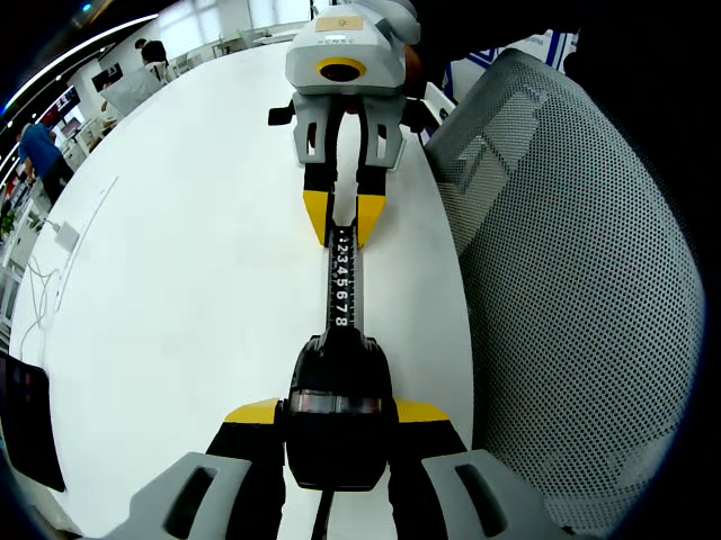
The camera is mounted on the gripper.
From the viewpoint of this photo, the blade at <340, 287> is 19 cm away.
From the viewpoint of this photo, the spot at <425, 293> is 19 cm away.
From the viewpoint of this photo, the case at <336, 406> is 8 cm away.
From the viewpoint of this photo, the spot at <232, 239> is 21 cm away.
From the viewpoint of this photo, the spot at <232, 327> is 18 cm away.
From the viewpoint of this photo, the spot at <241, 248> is 21 cm away.
